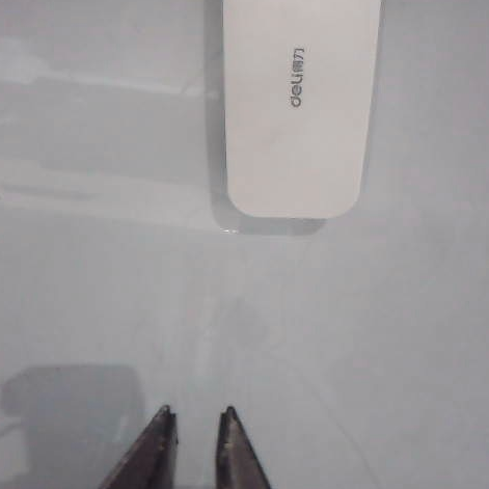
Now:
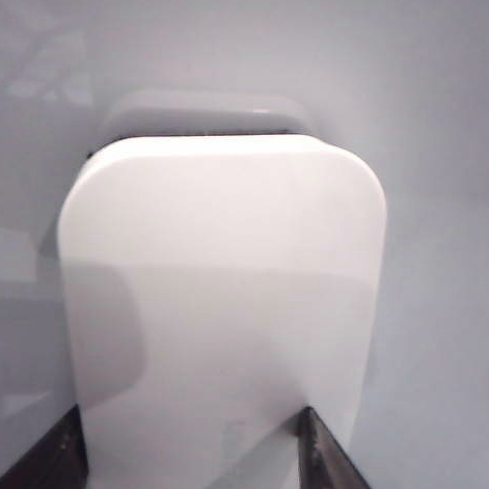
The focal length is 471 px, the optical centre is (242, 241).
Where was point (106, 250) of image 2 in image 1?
out of view
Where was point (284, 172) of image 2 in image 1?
out of view
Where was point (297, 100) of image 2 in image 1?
out of view
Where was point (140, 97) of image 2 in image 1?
out of view
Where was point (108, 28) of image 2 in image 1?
out of view
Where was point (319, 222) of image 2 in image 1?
out of view
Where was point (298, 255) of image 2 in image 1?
out of view
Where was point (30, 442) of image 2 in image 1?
on the gripper
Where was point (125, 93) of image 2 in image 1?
out of view
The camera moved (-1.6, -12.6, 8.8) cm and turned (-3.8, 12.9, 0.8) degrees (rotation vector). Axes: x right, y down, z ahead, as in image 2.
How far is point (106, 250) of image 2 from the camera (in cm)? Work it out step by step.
Match in image 1: out of view, so can't triangulate
Depth ≈ 8.4 cm
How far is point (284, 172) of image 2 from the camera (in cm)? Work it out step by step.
Match in image 1: out of view, so can't triangulate
Depth ≈ 8.5 cm
